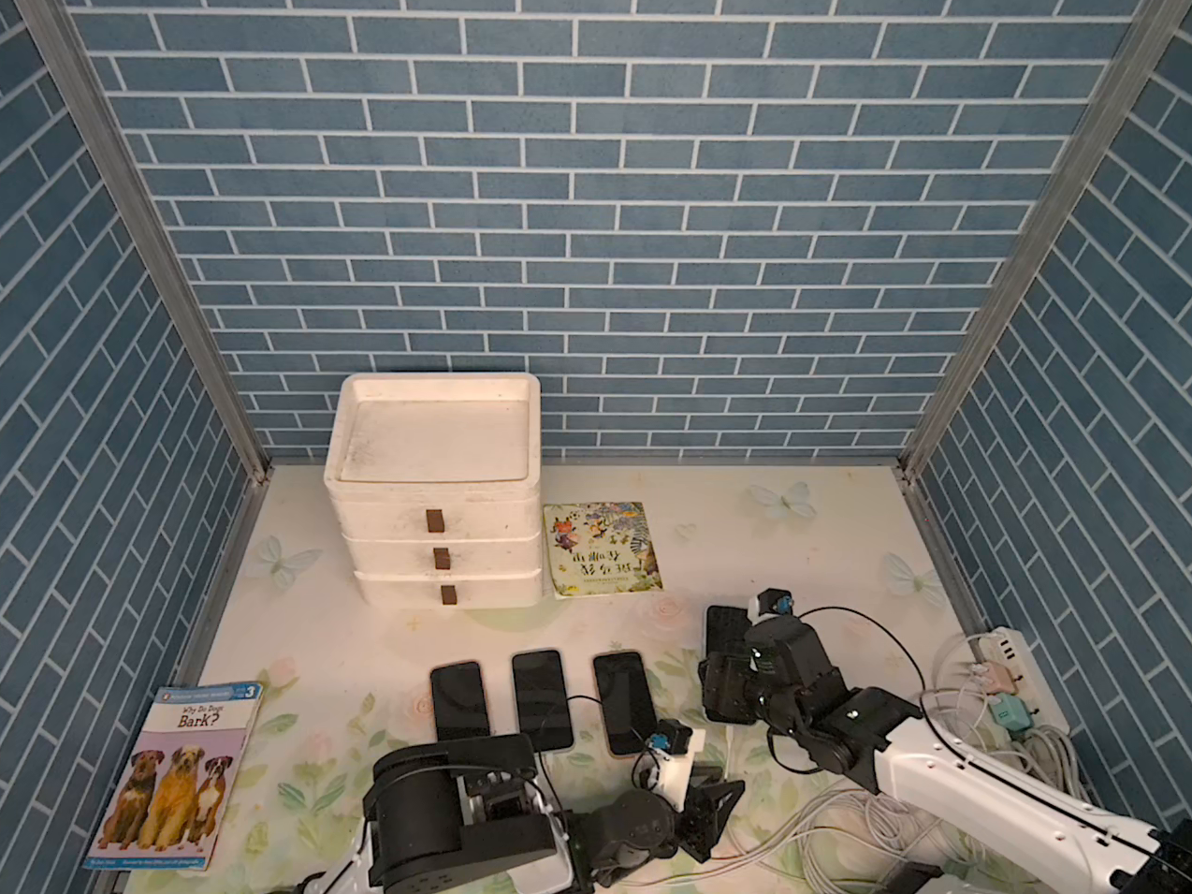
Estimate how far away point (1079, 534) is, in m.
0.881
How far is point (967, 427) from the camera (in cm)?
112.6
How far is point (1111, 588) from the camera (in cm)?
83.0
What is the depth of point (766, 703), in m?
0.719
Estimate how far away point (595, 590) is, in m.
1.050
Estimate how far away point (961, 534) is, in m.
1.139
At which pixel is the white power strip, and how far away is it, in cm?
(1009, 647), 97.9 cm
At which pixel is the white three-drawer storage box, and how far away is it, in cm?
(433, 481), 86.4 cm
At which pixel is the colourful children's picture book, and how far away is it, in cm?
(599, 548), 111.2 cm
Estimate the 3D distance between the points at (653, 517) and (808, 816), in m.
0.514
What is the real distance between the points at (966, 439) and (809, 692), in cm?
71.3
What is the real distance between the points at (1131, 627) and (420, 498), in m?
0.855
